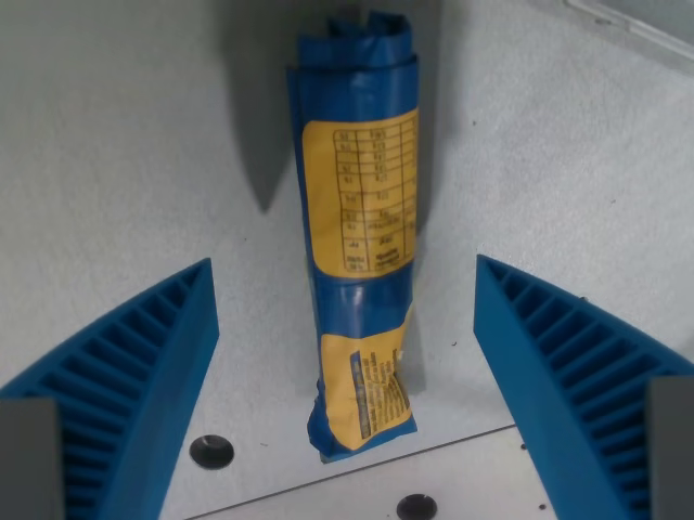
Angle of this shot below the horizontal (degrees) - 65 degrees
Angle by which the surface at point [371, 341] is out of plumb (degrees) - 79 degrees
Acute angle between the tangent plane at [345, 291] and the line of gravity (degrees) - 75 degrees
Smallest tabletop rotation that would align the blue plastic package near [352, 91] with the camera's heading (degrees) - 1 degree
